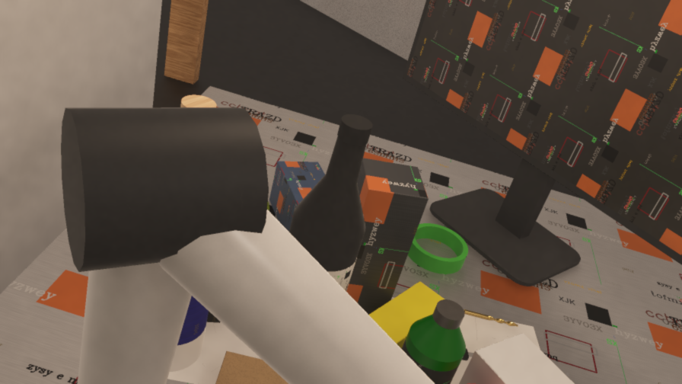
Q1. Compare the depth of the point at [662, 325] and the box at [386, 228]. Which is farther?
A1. point at [662, 325]

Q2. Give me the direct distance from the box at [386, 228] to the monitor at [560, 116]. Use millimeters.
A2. 374

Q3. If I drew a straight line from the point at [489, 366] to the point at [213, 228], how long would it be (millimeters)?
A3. 544

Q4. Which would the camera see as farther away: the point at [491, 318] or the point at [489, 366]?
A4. point at [491, 318]

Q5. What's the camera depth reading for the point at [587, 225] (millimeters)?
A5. 1172

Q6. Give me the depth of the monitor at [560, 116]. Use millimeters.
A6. 953

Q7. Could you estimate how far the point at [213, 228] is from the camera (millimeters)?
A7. 249

